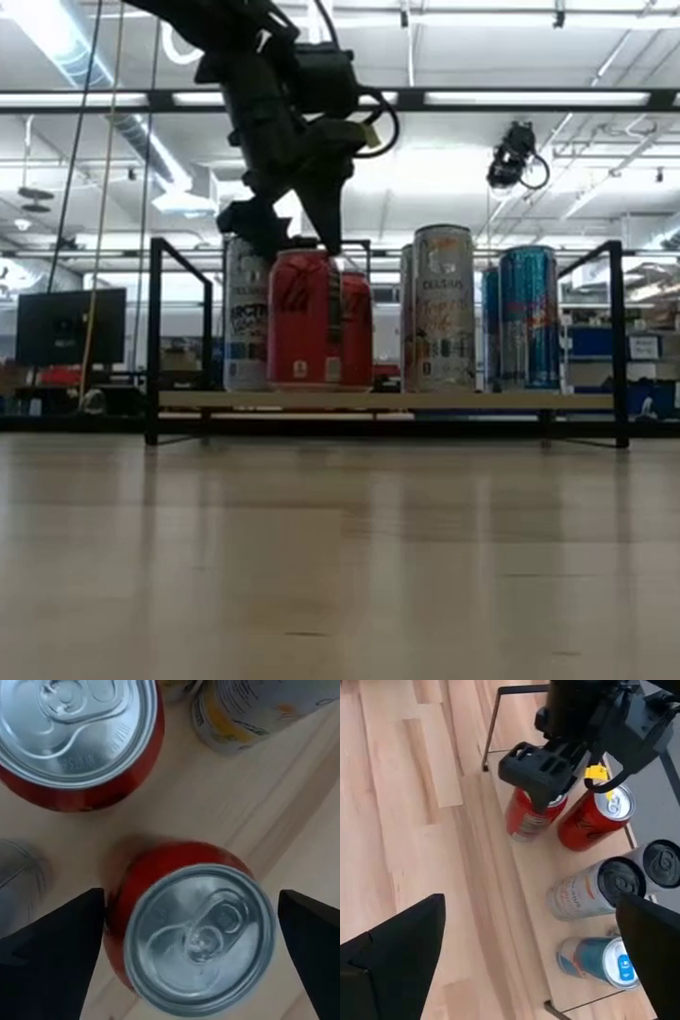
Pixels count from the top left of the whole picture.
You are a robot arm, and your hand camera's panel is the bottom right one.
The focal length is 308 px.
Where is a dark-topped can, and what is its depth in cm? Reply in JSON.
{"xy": [667, 862], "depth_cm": 33.1}
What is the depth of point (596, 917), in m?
0.459
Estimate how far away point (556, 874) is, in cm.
46.8
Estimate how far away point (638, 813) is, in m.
1.588
